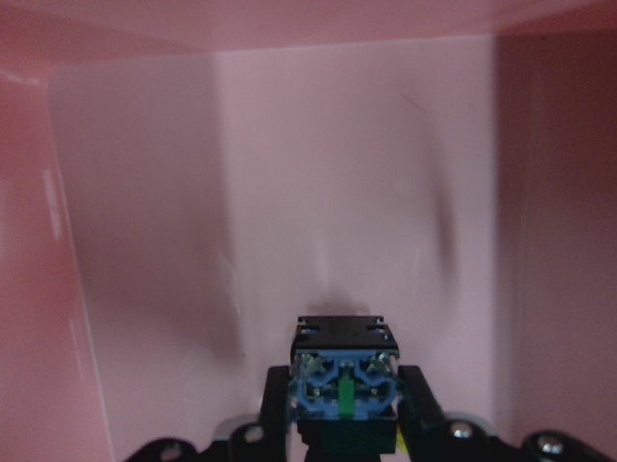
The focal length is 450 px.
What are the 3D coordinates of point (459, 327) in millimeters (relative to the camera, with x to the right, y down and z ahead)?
(58, 37, 175)

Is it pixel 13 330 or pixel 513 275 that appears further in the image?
pixel 513 275

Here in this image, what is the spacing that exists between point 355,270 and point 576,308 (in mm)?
88

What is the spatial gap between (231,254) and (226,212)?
0.053 feet

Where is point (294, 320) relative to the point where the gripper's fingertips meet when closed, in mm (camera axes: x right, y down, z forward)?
(-18, -24, 12)

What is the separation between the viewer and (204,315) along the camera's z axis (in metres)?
0.171

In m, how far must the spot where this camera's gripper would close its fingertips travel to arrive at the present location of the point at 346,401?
0.019

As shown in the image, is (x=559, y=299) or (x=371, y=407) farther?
(x=559, y=299)

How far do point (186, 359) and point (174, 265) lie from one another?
0.038 metres

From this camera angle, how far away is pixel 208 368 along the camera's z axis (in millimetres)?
175

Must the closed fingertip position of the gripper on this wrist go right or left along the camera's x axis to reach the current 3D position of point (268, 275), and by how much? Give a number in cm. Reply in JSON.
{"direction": "left", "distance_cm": 2.8}

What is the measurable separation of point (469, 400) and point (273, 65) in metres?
0.150

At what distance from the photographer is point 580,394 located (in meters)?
0.182

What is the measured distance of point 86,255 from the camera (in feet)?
0.541

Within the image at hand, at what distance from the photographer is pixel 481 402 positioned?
0.596 feet

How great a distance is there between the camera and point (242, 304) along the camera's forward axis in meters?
0.171

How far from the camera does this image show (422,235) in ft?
0.547

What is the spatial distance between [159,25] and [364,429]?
0.445 feet

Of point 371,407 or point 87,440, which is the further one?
point 87,440

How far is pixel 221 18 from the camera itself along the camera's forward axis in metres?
0.122

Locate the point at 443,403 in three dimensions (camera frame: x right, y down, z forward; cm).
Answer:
(5.4, 7.0, 18.1)

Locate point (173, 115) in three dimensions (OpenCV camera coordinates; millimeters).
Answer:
(-48, -41, 156)

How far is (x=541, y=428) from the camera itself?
7.29 inches

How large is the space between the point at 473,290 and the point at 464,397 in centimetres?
4.6

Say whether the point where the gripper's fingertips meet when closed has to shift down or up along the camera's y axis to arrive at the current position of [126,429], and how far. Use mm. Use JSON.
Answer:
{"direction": "down", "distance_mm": 22}
